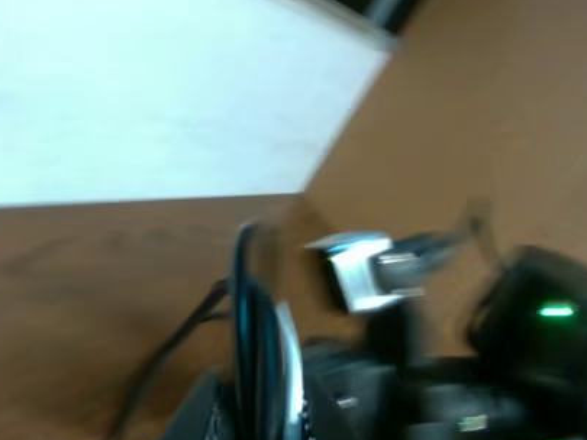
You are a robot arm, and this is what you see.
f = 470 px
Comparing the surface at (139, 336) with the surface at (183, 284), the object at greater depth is the surface at (183, 284).
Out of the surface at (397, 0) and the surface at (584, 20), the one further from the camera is the surface at (397, 0).
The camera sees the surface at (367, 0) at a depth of 35.6 inches.
